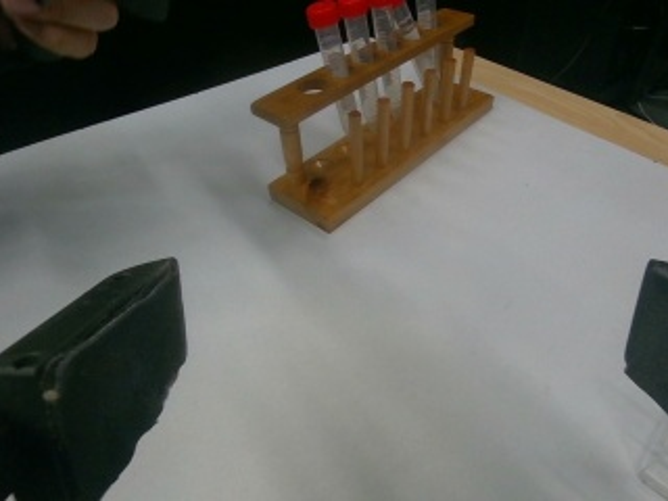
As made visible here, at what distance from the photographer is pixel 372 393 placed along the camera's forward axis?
24.5cm

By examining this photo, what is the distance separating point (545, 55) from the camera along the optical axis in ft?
4.590

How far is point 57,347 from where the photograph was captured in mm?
62

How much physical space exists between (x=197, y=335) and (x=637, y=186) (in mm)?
347

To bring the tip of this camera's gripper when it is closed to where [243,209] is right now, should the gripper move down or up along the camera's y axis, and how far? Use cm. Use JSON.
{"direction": "up", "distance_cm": 3.9}

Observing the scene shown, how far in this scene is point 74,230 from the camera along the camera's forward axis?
364 millimetres

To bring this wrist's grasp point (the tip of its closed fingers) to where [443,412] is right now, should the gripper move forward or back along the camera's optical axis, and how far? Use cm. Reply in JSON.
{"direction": "forward", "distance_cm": 12.2}

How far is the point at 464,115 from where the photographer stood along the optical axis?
416 mm

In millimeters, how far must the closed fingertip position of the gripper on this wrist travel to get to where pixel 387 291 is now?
186

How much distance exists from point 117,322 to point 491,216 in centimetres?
31.1

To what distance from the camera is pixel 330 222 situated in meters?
0.332

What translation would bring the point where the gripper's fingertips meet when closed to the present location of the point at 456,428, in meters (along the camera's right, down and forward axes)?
(0.047, 0.084, 0.114)

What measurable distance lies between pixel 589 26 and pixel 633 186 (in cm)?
125.9

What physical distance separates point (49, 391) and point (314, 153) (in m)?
0.378

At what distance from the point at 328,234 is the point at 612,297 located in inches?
7.63

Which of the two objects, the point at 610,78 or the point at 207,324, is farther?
the point at 610,78

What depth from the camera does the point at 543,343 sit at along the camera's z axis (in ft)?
0.841

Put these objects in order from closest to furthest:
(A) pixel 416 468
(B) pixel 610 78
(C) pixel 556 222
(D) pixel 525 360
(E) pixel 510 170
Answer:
(A) pixel 416 468 < (D) pixel 525 360 < (C) pixel 556 222 < (E) pixel 510 170 < (B) pixel 610 78

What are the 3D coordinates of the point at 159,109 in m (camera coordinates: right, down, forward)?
(-0.189, -0.154, 0.504)

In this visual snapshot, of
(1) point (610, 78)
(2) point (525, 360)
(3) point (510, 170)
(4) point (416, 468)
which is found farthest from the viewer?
(1) point (610, 78)

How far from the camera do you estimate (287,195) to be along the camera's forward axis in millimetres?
352

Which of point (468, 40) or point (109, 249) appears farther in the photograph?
point (468, 40)

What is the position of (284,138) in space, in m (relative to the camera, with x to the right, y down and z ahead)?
(-0.034, -0.080, 0.327)

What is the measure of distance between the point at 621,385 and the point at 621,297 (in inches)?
2.52

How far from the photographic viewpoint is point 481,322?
0.890 feet

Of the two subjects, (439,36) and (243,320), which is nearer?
(243,320)

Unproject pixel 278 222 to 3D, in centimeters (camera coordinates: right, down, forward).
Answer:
(-4.2, -2.2, 35.3)
